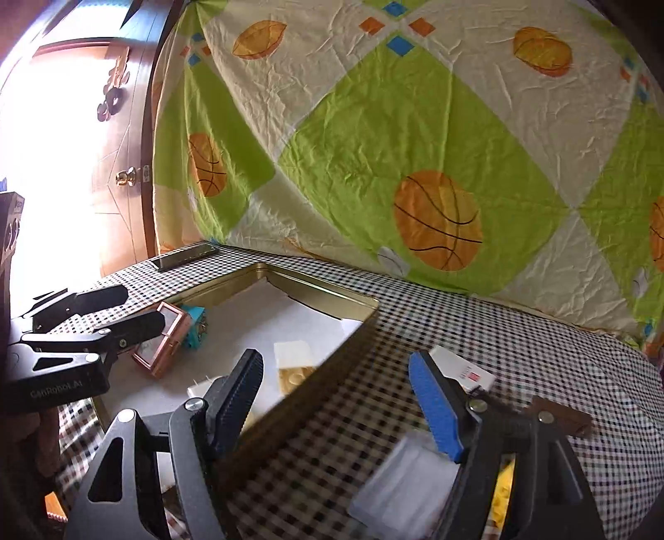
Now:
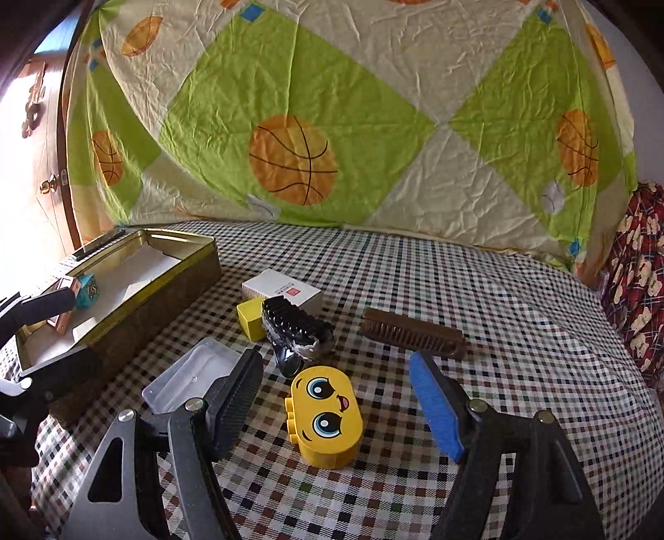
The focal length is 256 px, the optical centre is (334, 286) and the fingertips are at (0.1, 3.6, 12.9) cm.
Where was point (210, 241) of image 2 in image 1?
[376, 305]
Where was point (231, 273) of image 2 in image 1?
[383, 339]
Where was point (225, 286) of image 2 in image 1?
[383, 355]
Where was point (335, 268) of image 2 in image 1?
[481, 345]
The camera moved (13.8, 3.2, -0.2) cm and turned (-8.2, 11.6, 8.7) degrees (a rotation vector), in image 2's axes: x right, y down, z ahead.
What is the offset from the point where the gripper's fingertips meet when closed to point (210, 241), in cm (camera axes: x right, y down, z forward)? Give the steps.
Match in image 1: (376, 305)
Lens distortion: too large to triangulate
Depth by eye ≈ 27.4 cm
Right of the camera ≈ -14.7 cm
Down from the camera ≈ -5.2 cm
From the fingertips = (right, down, depth) − fingertips = (-14.7, -5.2, 27.4) − (0.1, 3.6, 12.9) = (-14.8, -8.8, 14.5) cm
Between the fingers? no
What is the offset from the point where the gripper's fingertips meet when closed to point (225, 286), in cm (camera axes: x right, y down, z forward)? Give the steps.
Match in image 1: (383, 355)
Lens distortion: too large to triangulate
Depth by eye ≈ 29.0 cm
Right of the camera ≈ -13.3 cm
Down from the camera ≈ 0.0 cm
From the fingertips = (right, down, depth) − fingertips = (-13.3, 0.0, 29.0) − (0.1, 3.6, 12.9) = (-13.4, -3.6, 16.1) cm
Between the fingers? no
